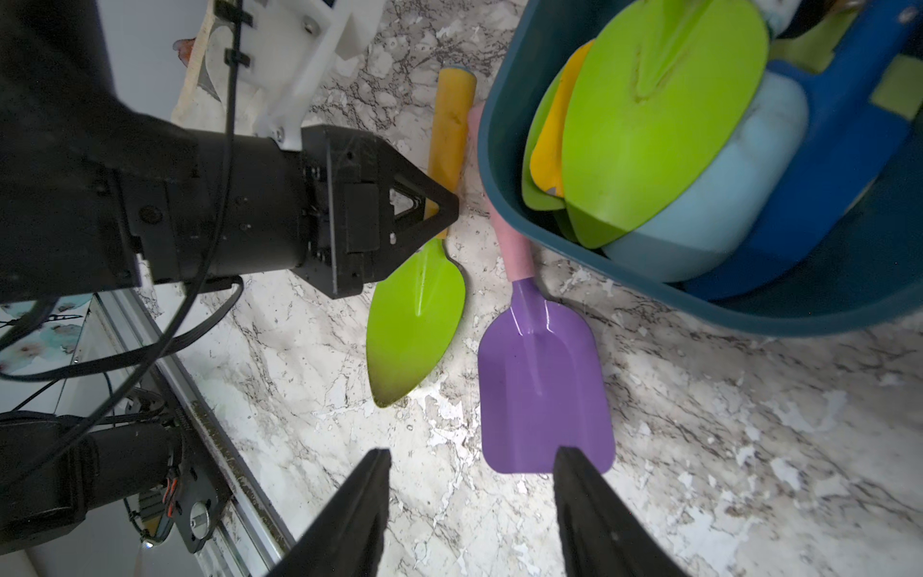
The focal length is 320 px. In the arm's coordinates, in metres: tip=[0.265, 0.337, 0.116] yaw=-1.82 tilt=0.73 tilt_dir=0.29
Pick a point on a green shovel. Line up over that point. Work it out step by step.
Green shovel: pixel (415, 323)
Spot straight below the gripper: (537, 406)
Gap right in the image: about -0.085 m
Gap up in the image: about 0.045 m
Image right, in the arm's axes = (cos(yaw), sin(yaw)) = (cos(-1.82), sin(-1.82)) = (-0.247, -0.969)
Image up, in the arm's axes = (-sin(yaw), cos(yaw)) = (0.969, -0.247)
Move = gap right * image right + gap up * image up = -0.085 * (-0.247, -0.969) + 0.045 * (0.969, -0.247) = (0.065, 0.071) m
Goal = tip + move = (0.265, 0.337) + (0.065, 0.071) = (0.330, 0.408) m
Length of the move = sqrt(0.065^2 + 0.071^2) = 0.096 m
Lined up to begin with (within 0.02 m)? 0.096 >= 0.02, so no
